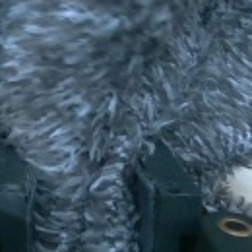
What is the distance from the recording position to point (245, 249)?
6.9 cm

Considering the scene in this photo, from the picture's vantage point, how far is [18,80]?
0.074 meters

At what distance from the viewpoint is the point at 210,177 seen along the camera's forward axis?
10.8 centimetres

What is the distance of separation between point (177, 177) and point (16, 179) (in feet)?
0.097

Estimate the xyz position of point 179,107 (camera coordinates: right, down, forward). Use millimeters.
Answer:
(11, -4, 98)

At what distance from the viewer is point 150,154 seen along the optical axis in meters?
0.089

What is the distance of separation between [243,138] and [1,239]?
6.0cm

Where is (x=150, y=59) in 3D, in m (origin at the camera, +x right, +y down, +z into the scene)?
(0.004, -0.013, 0.085)

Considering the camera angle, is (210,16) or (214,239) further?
(210,16)

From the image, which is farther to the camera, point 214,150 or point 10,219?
point 214,150

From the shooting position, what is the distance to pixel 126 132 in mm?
87

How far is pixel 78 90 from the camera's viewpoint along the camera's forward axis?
7.7cm

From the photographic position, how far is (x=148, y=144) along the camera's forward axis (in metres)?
0.090

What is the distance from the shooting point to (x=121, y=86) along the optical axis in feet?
0.270

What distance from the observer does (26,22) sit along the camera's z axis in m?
0.072

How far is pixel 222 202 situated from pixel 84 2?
6.4cm

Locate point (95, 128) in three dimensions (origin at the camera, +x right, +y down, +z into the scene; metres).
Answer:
(-0.006, 0.001, 0.081)

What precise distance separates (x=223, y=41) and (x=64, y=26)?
0.043 m
